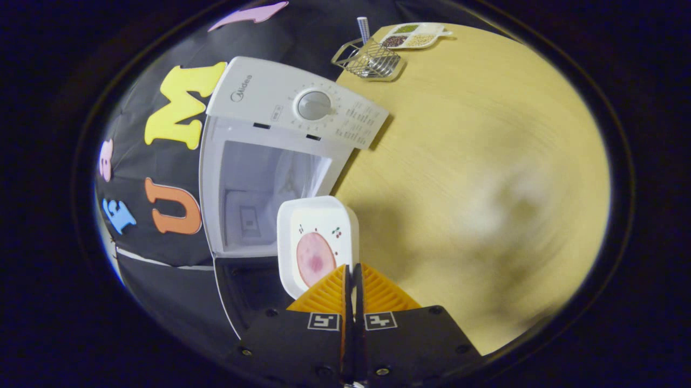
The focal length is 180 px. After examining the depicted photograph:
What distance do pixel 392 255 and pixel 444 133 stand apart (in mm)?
205

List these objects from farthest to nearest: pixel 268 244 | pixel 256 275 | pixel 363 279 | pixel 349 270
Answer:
pixel 268 244 → pixel 256 275 → pixel 349 270 → pixel 363 279

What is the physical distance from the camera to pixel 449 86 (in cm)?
16.3

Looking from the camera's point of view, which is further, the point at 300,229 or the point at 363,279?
the point at 300,229

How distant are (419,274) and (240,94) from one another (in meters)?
0.32

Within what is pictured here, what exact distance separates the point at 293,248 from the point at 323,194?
0.14 meters

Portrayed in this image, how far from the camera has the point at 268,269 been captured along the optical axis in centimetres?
33.1

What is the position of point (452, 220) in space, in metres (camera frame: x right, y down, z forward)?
(0.122, 0.030, 0.173)

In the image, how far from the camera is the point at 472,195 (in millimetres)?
155

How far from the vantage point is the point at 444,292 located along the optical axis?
161 mm

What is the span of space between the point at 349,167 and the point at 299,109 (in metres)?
0.17

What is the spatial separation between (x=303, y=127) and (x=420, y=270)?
254 millimetres

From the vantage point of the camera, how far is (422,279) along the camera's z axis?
7.41 inches

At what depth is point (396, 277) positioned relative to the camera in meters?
0.22

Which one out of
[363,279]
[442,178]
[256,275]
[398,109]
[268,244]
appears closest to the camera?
[363,279]

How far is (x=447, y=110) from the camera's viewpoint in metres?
0.17

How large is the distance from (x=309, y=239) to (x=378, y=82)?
35.3 cm

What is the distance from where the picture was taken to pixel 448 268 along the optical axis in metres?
0.17

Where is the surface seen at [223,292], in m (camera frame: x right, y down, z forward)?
(-0.242, 0.210, 0.221)

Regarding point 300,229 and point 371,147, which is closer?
point 300,229

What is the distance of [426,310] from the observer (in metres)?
0.06

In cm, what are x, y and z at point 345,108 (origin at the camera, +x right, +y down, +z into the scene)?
(-0.2, -13.0, 19.3)
